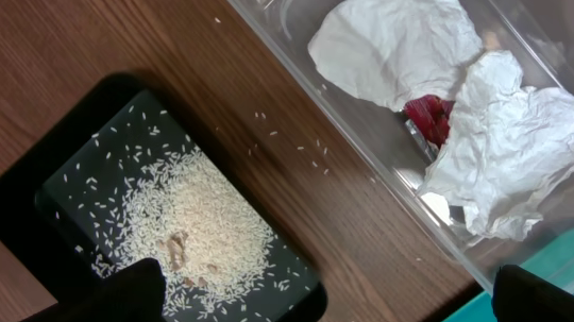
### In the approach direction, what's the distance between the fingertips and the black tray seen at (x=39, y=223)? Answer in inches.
7.7 in

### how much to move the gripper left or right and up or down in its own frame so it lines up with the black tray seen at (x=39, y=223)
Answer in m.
left by 0.280 m / down by 0.131 m

